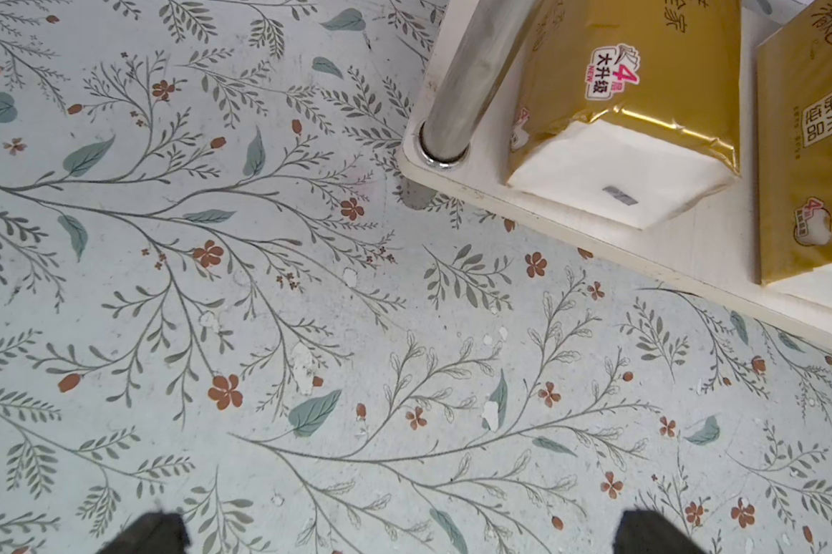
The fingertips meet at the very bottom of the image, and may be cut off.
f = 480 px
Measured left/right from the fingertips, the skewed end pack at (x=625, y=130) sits 8.7 cm to the right.
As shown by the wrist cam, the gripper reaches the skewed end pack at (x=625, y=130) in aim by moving up.
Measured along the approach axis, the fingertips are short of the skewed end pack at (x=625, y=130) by 13.5 cm.
